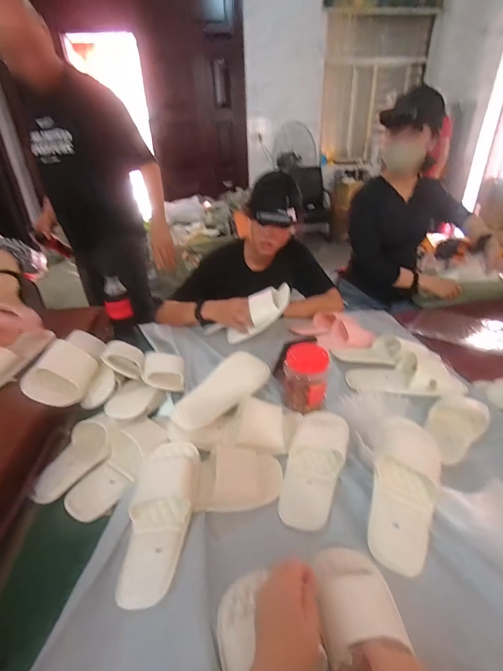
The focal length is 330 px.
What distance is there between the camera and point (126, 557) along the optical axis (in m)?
0.463

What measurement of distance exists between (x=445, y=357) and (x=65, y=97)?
151.2cm

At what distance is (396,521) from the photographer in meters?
0.491

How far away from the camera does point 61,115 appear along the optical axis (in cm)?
118.5

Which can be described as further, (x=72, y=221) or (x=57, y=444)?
(x=72, y=221)

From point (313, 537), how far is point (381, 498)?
0.393 ft

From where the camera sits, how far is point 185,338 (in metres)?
1.019

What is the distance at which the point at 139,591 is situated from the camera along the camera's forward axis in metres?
0.429

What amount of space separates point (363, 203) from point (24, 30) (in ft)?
3.942

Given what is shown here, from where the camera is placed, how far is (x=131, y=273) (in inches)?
56.30

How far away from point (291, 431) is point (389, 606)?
1.023 feet

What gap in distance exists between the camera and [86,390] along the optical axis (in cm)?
70.9

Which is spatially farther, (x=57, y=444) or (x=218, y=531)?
(x=57, y=444)

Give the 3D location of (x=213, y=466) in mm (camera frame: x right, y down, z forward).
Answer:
(-65, 226, 573)

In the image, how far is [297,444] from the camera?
2.019ft

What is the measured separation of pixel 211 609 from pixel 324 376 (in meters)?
0.448

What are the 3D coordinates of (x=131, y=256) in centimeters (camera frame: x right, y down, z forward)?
(-51.9, -34.2, 143.9)

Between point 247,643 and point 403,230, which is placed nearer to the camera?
point 247,643

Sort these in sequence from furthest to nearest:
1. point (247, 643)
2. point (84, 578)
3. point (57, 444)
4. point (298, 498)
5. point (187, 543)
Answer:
point (57, 444)
point (298, 498)
point (187, 543)
point (84, 578)
point (247, 643)

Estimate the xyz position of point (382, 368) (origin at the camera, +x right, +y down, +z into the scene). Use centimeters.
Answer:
(33.9, 8.5, 86.3)

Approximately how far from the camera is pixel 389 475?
0.530 meters

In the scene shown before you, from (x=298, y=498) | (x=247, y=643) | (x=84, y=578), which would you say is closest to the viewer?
(x=247, y=643)

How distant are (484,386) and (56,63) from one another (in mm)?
1605
